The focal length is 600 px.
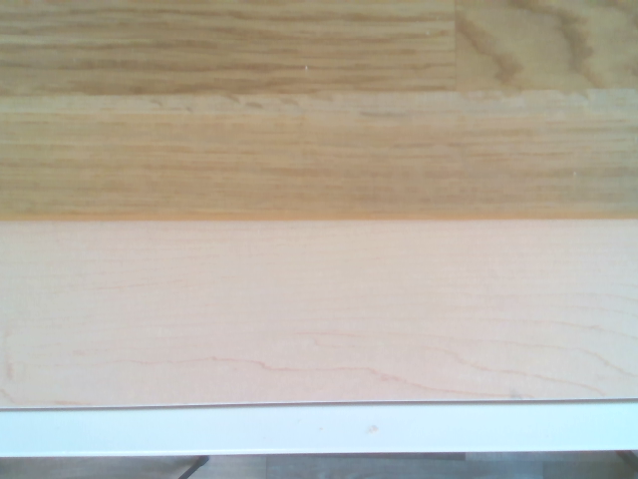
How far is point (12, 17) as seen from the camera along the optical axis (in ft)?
0.774

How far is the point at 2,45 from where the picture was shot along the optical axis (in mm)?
236
